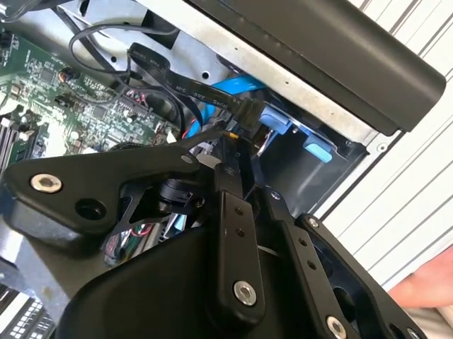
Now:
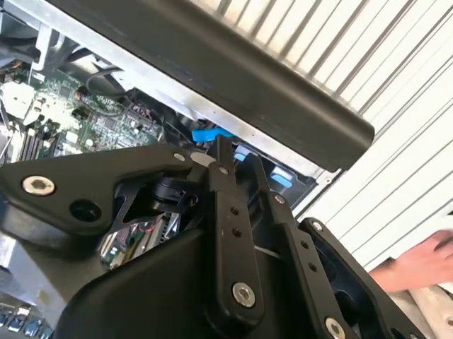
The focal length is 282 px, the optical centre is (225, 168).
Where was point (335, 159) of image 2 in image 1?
[394, 117]
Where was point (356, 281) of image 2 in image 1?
on the gripper
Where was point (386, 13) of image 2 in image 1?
out of view
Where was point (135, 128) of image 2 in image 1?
[128, 117]
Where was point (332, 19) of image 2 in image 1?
out of view
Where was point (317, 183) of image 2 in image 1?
[368, 153]
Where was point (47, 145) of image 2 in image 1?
[24, 138]
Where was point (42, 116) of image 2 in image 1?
[20, 107]
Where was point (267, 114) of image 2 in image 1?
[308, 52]
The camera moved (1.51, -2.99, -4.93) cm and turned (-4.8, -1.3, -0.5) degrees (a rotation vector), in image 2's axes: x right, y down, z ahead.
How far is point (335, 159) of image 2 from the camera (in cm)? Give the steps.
Match in image 1: (394, 117)
Lens distortion: small
Without the rotation = (394, 117) rotated by (4.8, 1.3, 0.5) degrees = (407, 93)
Parallax in x = 407 - 335 = 72 px
Pixels from centre = 407 - 225 = 182 px
Depth = (focal length · move right - pixels from centre · move ahead) / parallax = (282 · 1.51 - 182 · (-4.93)) / 72 = (425.82 - (-897.26)) / 72 = 1323.08 / 72 = 18.4 cm
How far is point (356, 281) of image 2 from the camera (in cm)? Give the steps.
Match in image 1: it moves with the camera, so can't triangulate
Estimated depth ≈ 9.3 cm
